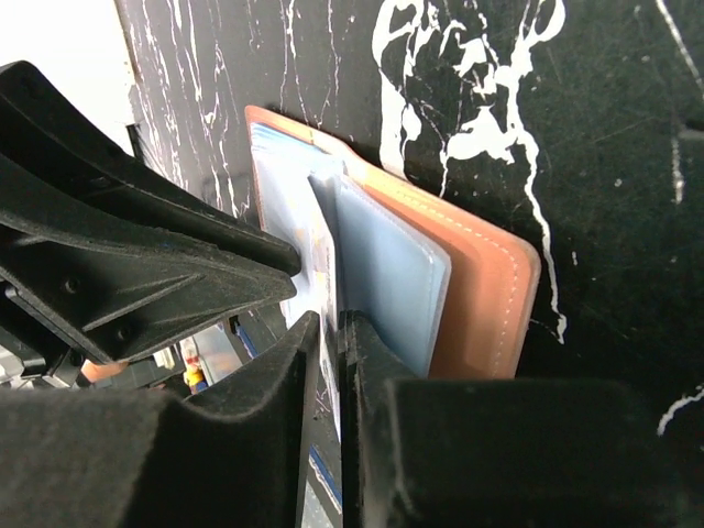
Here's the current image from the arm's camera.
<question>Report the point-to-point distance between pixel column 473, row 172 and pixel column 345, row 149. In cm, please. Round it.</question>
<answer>5 cm.</answer>
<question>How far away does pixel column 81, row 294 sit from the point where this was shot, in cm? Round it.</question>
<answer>16 cm.</answer>
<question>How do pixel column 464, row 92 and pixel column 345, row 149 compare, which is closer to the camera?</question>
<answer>Pixel column 464, row 92.</answer>
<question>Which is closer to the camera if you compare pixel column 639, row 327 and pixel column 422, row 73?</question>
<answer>Pixel column 639, row 327.</answer>
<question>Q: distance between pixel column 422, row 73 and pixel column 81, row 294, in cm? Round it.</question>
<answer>14 cm.</answer>
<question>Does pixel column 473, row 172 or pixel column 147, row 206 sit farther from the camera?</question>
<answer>Pixel column 147, row 206.</answer>
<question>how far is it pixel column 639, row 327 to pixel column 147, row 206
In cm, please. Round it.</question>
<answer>16 cm.</answer>
